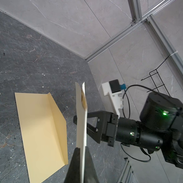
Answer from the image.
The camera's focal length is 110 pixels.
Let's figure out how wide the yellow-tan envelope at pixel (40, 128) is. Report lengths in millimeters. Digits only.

128

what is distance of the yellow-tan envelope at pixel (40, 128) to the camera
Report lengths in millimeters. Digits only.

314

